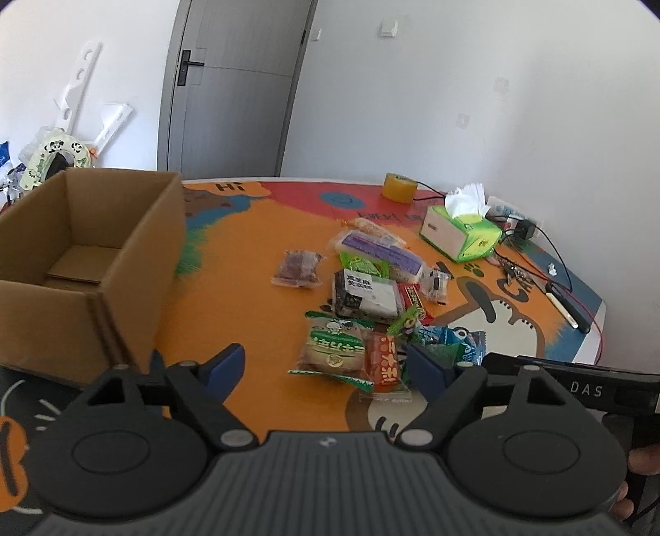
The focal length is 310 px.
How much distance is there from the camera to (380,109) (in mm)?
1204

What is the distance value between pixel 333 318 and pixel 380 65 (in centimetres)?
133.9

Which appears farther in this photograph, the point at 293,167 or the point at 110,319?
the point at 293,167

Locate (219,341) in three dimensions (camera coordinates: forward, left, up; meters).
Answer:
(0.244, 0.091, -0.055)

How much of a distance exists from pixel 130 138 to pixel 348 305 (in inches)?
71.66

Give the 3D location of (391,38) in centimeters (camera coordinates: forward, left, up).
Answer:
(104.6, -28.3, 105.2)

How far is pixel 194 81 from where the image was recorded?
1.43m

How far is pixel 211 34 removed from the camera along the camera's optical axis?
1296 mm

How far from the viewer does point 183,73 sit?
4.461 ft

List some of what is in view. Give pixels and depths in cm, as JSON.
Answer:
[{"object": "green pastry packet", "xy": [334, 351], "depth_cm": 23.6}, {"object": "green tissue box", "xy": [462, 233], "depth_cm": 44.9}, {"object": "orange packet", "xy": [384, 363], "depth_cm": 23.3}, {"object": "yellow tape roll", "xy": [398, 188], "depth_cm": 66.9}]

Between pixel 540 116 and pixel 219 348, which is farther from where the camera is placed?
pixel 540 116

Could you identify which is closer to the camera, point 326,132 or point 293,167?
point 326,132

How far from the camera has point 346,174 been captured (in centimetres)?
148.0

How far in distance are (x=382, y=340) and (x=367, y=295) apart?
54mm

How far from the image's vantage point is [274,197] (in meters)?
0.54

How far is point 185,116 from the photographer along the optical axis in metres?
1.53

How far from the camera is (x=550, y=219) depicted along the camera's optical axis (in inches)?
27.83

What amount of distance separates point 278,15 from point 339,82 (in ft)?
2.33
